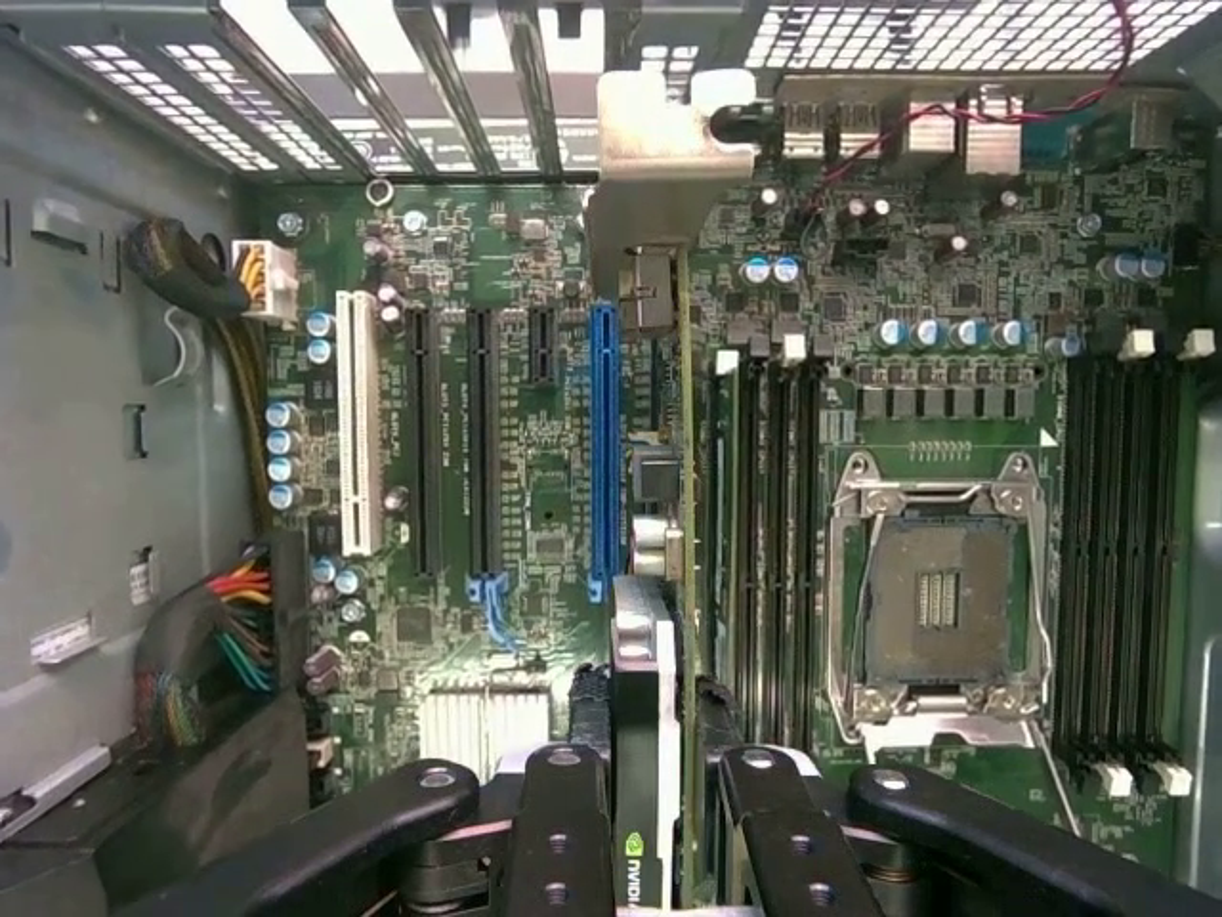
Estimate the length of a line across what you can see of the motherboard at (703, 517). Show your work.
Actual size ≈ 30.6 cm
Opposite edges: (306, 532), (1188, 500)
Apparent size = √((1188 - 306)² + (532 - 500)²) = 883 px
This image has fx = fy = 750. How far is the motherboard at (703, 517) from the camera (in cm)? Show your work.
Distance = focal length · actual size / apparent size = 750 · 30.6 / 883 = 26.0 cm
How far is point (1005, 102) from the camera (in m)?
0.222
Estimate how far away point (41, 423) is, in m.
0.164
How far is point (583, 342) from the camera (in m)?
0.255
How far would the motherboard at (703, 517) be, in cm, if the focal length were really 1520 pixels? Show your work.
Distance = focal length · actual size / apparent size = 1520 · 30.6 / 883 = 52.7 cm
